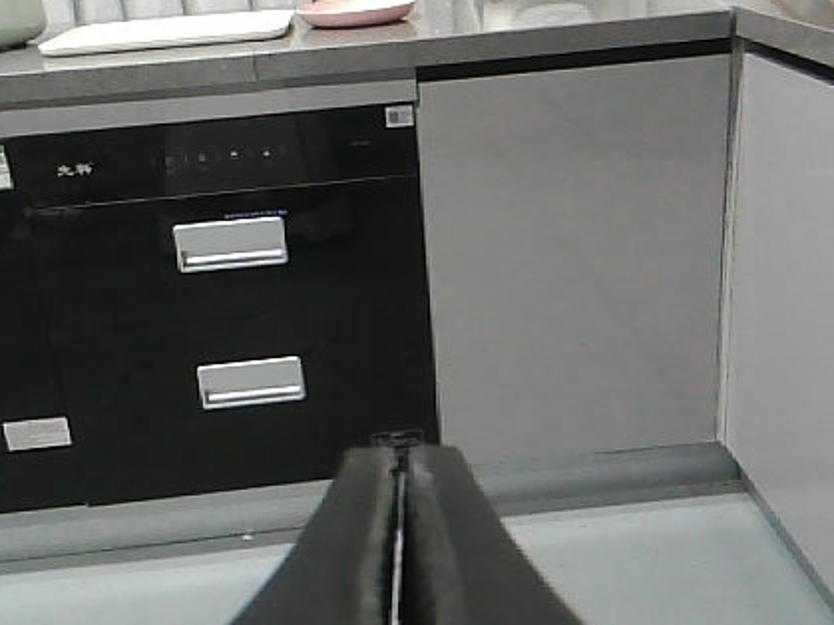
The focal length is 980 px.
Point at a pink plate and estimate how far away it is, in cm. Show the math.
Pixel: (357, 10)
Endpoints: (297, 11), (411, 11)
Span in the image = 411 − 297 = 114 px
Real span ≈ 18.6 cm
Distance from the camera = focal length × real span ÷ span in the image = 980 × 18.6 ÷ 114 = 159.9 cm
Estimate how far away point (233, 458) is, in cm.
164.8
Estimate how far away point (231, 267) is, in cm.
151.8
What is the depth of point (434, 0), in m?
1.827
